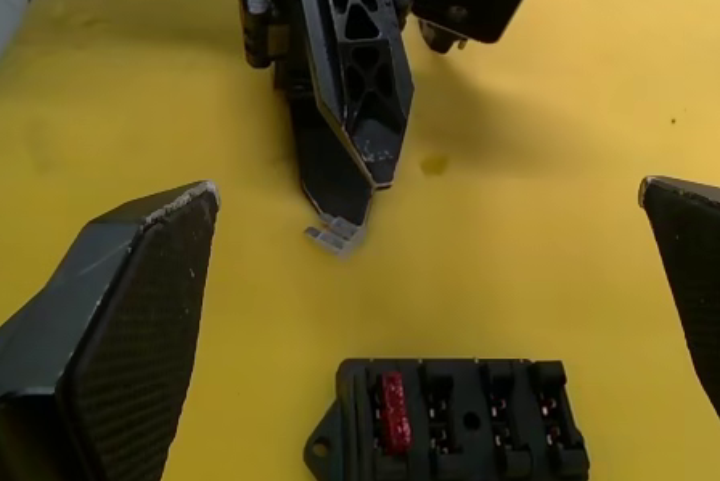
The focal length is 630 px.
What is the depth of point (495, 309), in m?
0.216
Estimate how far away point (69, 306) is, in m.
0.063
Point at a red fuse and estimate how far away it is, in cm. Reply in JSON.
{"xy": [389, 406], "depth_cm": 15.8}
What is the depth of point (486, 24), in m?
0.250
